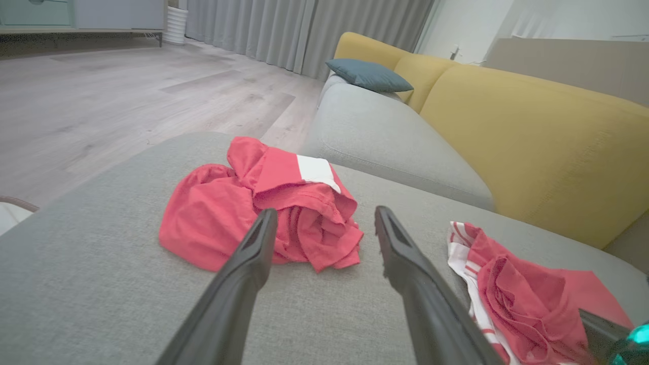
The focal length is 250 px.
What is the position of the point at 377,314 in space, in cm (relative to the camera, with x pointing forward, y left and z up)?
(21.8, -4.7, -10.7)

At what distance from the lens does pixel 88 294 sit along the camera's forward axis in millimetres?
172

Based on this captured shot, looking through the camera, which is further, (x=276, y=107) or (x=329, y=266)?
(x=276, y=107)

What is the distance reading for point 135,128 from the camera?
3.467ft

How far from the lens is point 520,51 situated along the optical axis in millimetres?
1293

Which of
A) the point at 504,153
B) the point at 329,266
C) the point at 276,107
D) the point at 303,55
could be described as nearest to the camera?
the point at 329,266

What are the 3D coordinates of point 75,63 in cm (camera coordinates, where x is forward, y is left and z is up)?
(145.4, 155.7, 81.5)

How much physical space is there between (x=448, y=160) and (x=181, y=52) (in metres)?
2.871

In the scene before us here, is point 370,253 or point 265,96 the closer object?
point 370,253

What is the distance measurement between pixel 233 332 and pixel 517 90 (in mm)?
1081

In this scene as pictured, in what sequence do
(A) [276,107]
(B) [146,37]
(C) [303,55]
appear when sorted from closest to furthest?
(A) [276,107]
(B) [146,37]
(C) [303,55]

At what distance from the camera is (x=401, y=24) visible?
123.39 inches

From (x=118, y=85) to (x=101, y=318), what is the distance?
1735mm

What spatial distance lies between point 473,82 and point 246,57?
3086mm

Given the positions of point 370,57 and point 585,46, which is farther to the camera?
point 370,57

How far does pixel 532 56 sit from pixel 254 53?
126.21 inches

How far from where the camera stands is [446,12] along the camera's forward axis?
2418mm

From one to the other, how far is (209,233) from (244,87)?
2142mm

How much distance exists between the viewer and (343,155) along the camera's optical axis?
633 millimetres

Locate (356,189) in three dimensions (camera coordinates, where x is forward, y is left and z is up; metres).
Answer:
(0.397, -0.051, 0.007)

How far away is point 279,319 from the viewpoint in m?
0.194

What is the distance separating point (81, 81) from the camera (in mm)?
1277

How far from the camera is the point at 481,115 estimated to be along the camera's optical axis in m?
0.940
